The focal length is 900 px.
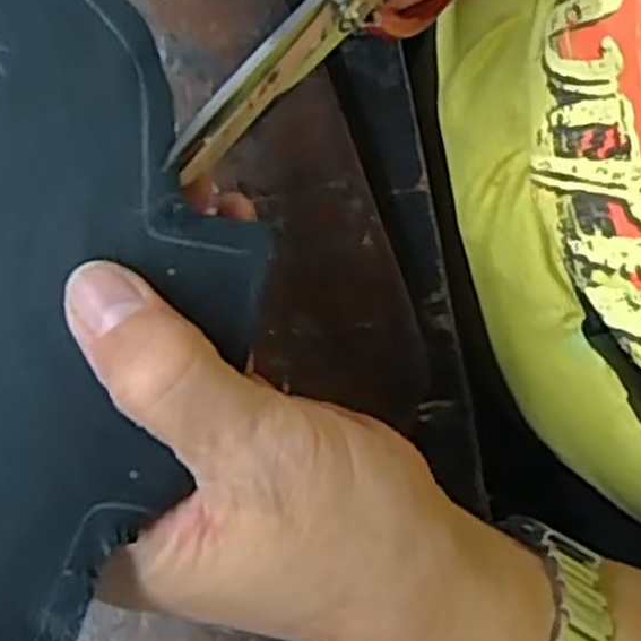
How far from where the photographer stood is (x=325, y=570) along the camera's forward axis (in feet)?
0.62

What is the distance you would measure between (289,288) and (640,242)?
107 millimetres

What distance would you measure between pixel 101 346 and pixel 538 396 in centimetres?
19.8

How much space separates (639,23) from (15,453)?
18.6cm

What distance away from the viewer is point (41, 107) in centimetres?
19.3

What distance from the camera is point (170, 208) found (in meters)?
0.20

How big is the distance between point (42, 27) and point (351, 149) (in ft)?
0.42

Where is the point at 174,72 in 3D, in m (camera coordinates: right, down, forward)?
(-0.050, -0.084, 0.298)

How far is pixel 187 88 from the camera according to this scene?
0.30m

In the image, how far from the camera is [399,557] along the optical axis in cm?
19.1

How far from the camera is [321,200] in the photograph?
0.969 ft

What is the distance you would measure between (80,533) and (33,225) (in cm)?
6.5

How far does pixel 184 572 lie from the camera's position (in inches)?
7.47

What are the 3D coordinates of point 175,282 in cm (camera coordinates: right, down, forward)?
(-3.2, -0.9, 19.7)

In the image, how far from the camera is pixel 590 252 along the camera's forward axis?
0.26m

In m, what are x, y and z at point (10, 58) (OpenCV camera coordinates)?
(-0.068, -0.058, 0.192)

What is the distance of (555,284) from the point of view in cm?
31.2
